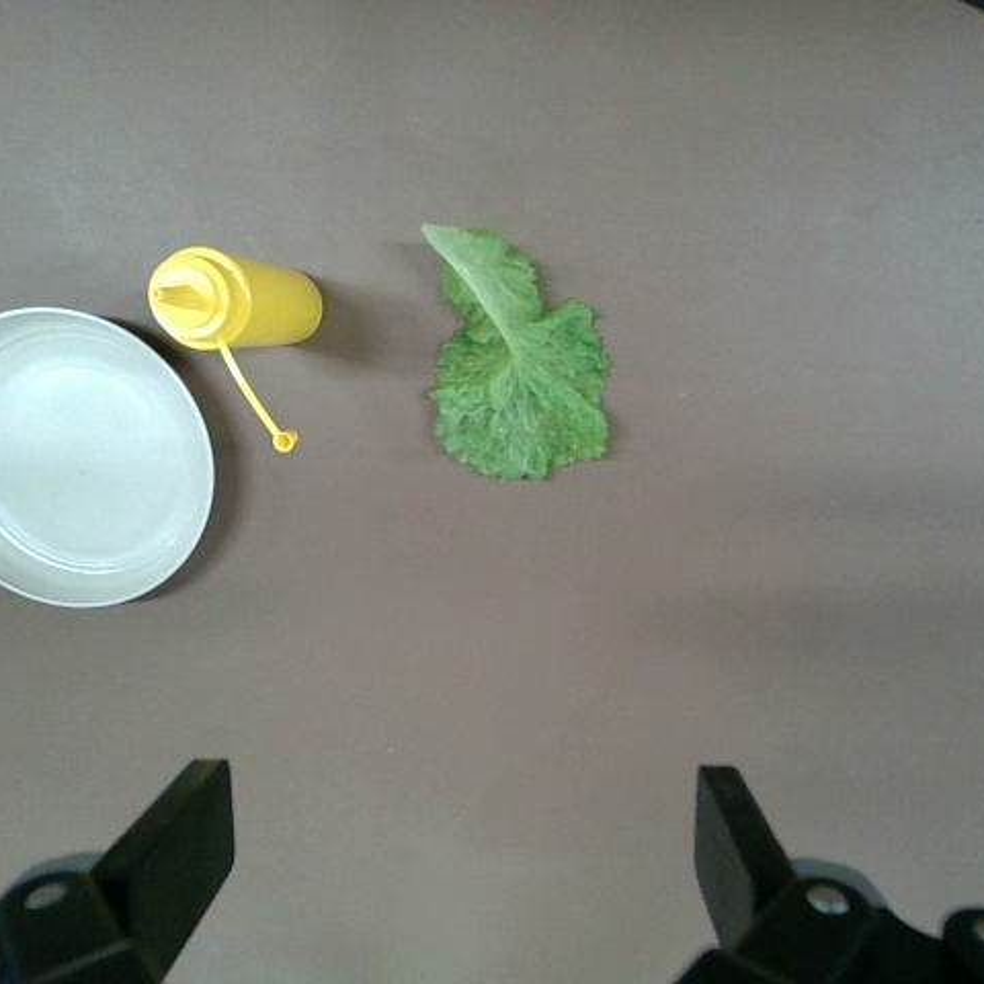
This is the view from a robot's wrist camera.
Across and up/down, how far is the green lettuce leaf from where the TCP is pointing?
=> Right: 15 millimetres, up: 100 millimetres.
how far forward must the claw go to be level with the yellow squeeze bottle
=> 218 millimetres.
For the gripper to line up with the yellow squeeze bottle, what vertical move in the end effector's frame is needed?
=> Up: 125 millimetres.
